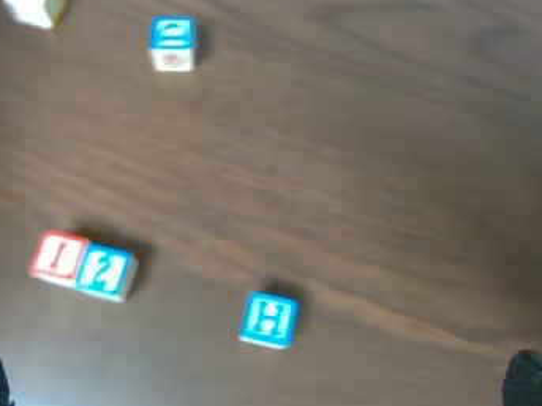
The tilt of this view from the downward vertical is 19°.
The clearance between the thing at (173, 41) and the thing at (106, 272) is 15.2 centimetres.
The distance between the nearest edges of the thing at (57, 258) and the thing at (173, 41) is 14.9 centimetres.
